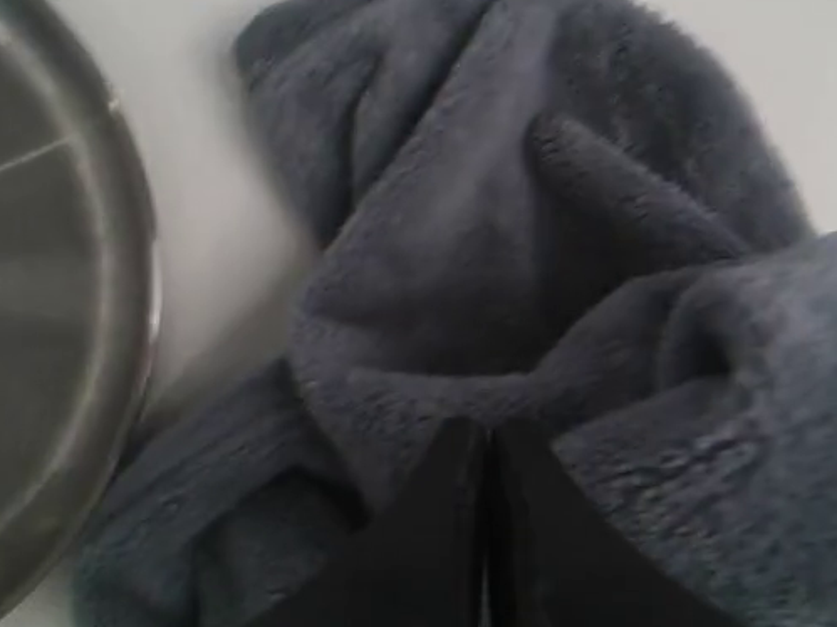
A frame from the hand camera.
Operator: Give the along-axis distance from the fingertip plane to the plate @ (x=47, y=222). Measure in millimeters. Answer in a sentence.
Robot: Ignoring sideways offset, the plate @ (x=47, y=222) is ahead of the fingertips along the gripper's pointing direction by 142mm.
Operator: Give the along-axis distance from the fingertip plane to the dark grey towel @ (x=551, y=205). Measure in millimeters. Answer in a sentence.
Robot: Ignoring sideways offset, the dark grey towel @ (x=551, y=205) is ahead of the fingertips along the gripper's pointing direction by 136mm.
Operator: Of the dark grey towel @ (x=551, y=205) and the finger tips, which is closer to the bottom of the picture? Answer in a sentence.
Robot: The finger tips are nearer the bottom of the picture than the dark grey towel @ (x=551, y=205).
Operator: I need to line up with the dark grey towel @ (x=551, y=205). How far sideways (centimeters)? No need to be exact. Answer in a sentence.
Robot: The left/right displacement of the dark grey towel @ (x=551, y=205) relative to the tool tip is 2cm to the right.
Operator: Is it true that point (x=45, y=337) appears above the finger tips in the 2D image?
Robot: Yes.
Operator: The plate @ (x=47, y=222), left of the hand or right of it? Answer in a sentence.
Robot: Relative to the end effector, the plate @ (x=47, y=222) falls on the left.
